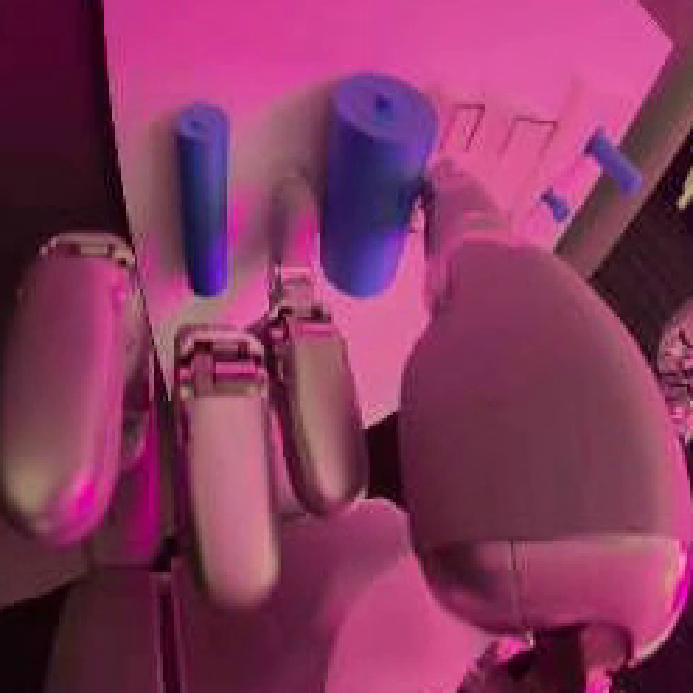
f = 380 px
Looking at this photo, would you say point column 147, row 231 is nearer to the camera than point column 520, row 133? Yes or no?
Yes.
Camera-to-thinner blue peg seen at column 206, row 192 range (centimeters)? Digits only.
9.2
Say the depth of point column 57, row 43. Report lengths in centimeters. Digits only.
6.0
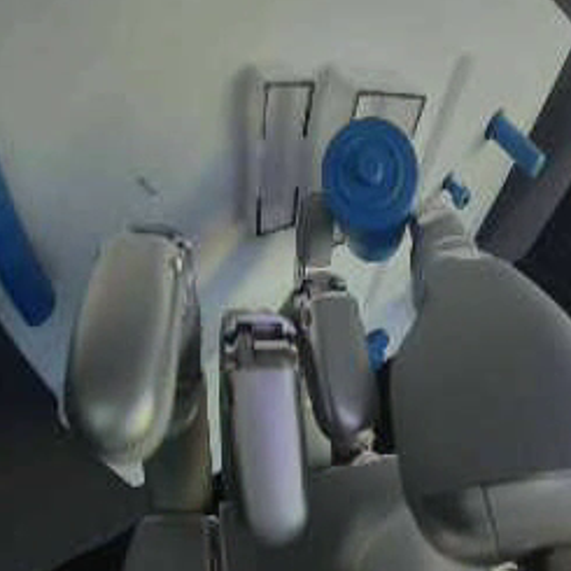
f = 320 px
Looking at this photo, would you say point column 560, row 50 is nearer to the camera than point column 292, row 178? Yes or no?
No.
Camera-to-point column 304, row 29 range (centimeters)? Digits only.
10.0
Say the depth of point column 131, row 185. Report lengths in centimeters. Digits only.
10.9
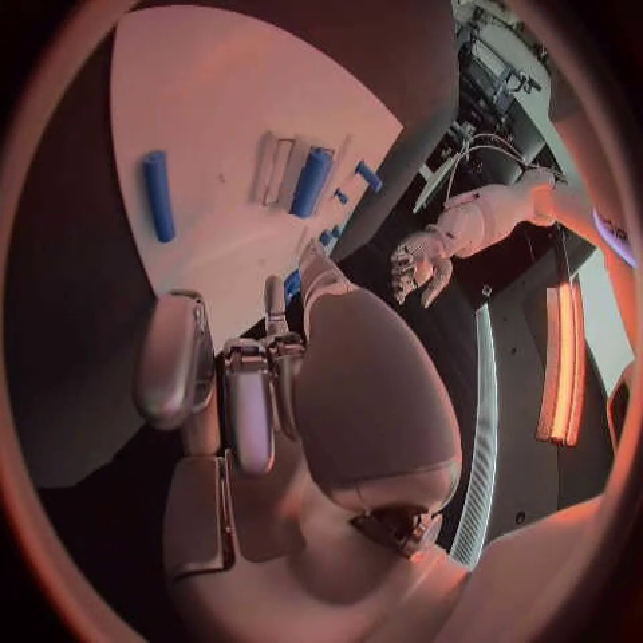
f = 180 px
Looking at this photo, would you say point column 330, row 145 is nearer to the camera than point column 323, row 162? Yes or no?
No.
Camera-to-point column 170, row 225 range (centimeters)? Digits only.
9.0
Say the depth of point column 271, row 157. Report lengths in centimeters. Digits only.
12.5
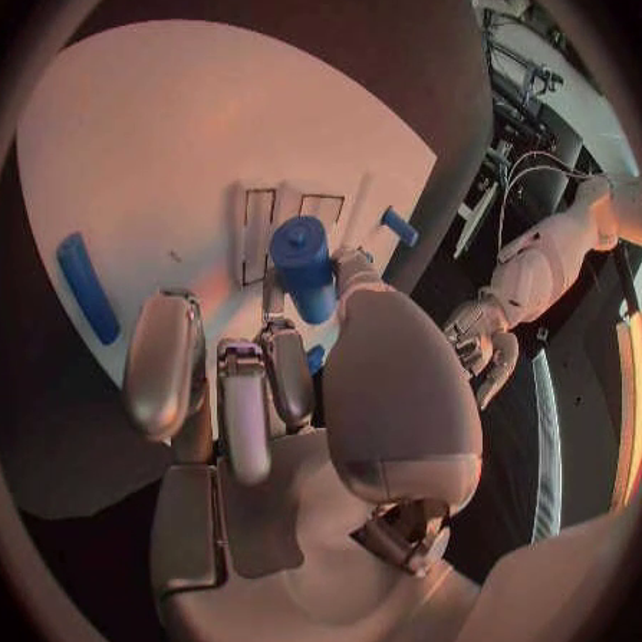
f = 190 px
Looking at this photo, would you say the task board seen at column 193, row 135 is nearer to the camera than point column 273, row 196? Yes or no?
Yes.
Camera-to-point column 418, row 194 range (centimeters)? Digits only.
24.7
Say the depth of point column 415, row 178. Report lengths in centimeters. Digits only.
21.5
